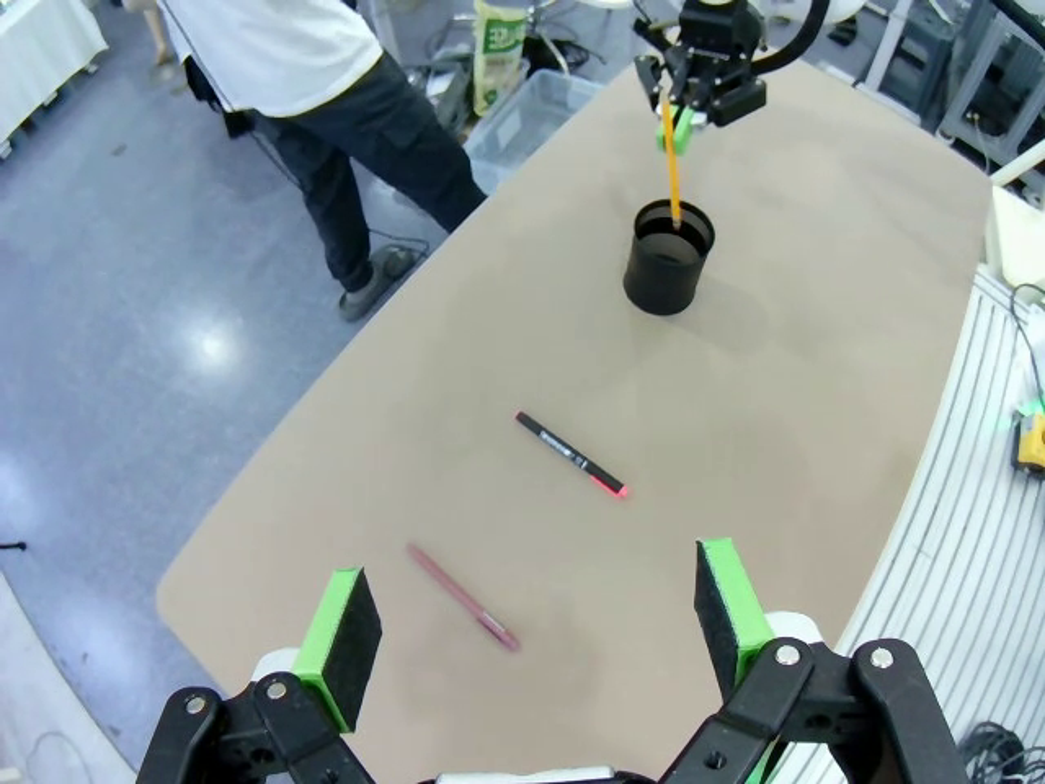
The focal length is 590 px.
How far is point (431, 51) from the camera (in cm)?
222.4
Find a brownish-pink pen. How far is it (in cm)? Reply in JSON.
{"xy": [466, 596], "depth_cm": 53.2}
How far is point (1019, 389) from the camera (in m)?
0.723
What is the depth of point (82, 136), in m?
2.301
